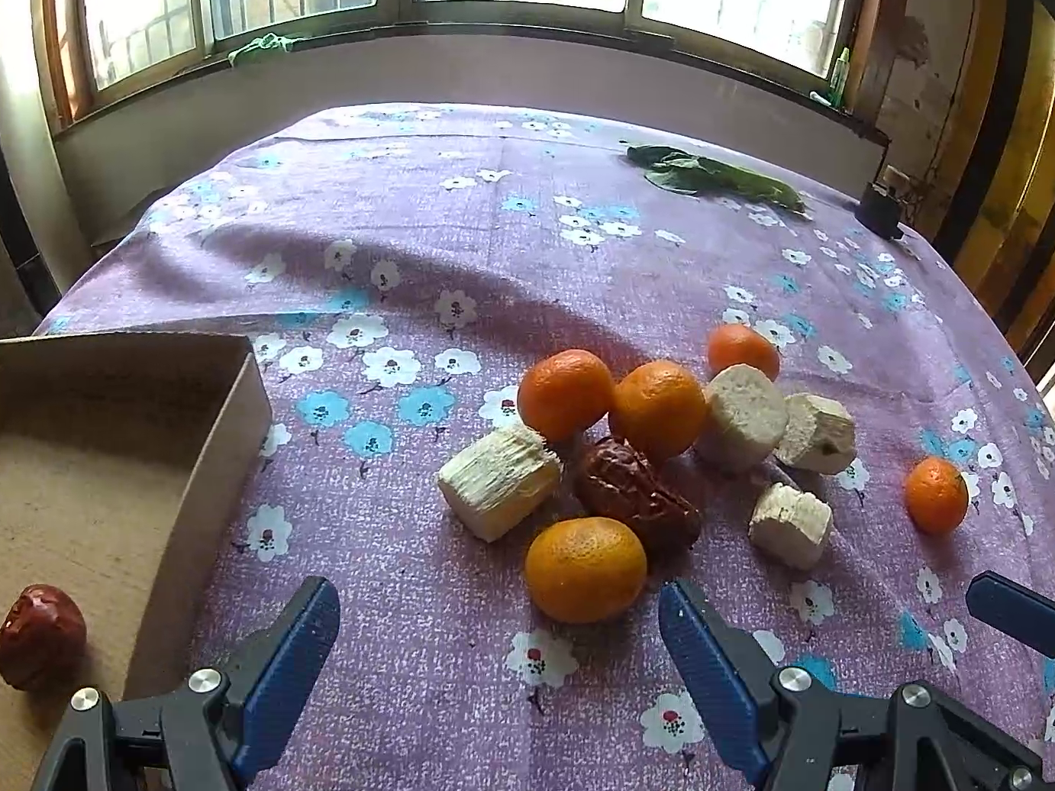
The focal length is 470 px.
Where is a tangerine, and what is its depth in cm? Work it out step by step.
Location: (584, 571)
Edges: (525, 578), (646, 561)
Size in the image = √((646 − 525)² + (578 − 561)²) = 122 px
Physical size ≈ 3.3 cm
Distance = focal length × physical size ÷ size in the image = 470 × 3.3 ÷ 122 = 12.7 cm
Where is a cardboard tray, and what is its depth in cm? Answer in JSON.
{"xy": [134, 509], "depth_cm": 14.0}
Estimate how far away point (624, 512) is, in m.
0.136
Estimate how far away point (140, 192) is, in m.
1.090
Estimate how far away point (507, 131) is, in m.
0.418
